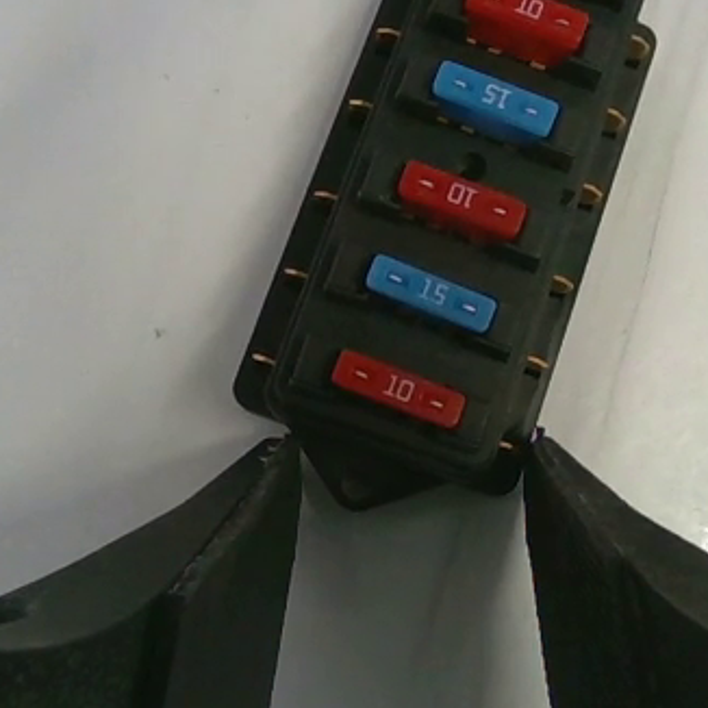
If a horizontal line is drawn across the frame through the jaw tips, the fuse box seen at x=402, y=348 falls above it.
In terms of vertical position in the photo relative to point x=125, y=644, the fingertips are further up.
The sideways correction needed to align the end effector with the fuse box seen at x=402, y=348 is 0.005 meters right.
